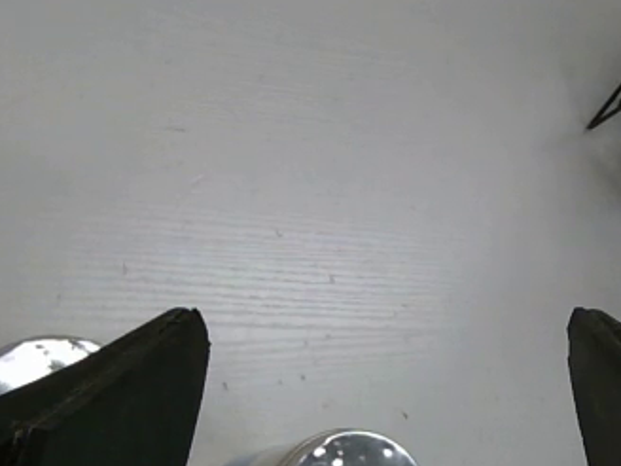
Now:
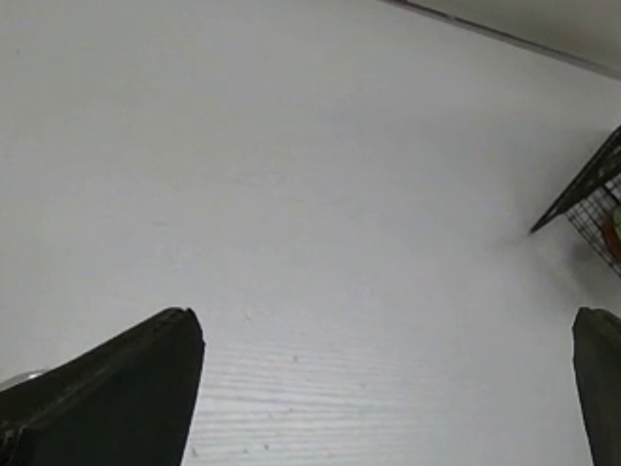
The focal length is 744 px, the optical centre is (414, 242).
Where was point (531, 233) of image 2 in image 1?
[587, 131]
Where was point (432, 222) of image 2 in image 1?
[479, 120]
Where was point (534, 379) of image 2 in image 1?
[590, 294]
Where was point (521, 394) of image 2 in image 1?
hidden
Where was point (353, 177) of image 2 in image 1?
[390, 69]
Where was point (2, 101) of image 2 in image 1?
out of view
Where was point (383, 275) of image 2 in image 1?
[426, 182]
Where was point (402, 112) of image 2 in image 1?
out of view
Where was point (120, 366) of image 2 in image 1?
on the gripper
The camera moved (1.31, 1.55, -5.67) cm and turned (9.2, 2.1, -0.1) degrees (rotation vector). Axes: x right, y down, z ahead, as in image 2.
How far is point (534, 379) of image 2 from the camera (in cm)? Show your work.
Same point in image 1: (590, 294)
Lens distortion: small
Without the rotation = (590, 294) rotated by (-9.2, -2.1, 0.1) degrees = (565, 416)
Shift in y = 416 - 379 = 37 px
Pixels from centre = 416 - 242 = 174 px
Depth = (focal length * move down - pixels from centre * move ahead) / shift = (744 * 1.55 - 174 * (-5.67)) / 37 = (1153.2 - (-986.58)) / 37 = 2139.78 / 37 = 57.8 cm
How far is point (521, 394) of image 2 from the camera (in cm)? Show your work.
Same point in image 1: hidden, so can't triangulate
Depth: about 56.7 cm
